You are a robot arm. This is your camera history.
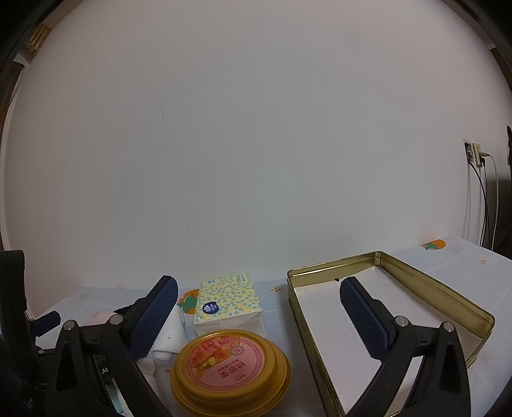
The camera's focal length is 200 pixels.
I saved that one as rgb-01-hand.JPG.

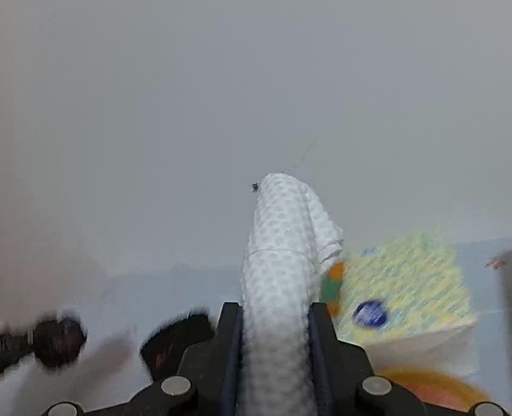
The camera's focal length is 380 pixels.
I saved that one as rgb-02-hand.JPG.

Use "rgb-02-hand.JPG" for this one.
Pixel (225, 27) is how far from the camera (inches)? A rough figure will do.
13 inches.
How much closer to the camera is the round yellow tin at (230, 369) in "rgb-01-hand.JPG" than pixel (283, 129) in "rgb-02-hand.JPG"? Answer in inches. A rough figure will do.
8 inches.
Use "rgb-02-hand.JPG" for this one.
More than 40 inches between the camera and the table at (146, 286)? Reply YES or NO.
NO.
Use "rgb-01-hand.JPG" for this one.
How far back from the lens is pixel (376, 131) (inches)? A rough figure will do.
14 inches.
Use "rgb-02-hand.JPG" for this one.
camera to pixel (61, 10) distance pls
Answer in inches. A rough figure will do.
15 inches.
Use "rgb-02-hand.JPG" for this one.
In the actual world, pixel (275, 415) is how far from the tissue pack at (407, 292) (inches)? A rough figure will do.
6 inches.
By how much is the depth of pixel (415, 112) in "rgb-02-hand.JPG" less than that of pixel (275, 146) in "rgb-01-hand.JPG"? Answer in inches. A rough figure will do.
2 inches.
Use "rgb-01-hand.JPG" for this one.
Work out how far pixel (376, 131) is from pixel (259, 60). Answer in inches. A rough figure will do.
12 inches.
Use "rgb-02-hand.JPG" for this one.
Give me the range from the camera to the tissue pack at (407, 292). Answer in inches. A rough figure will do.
8 inches.
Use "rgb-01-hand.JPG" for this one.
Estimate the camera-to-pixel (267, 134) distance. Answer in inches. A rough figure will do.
14 inches.
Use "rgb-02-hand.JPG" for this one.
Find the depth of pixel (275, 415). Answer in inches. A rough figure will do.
4 inches.
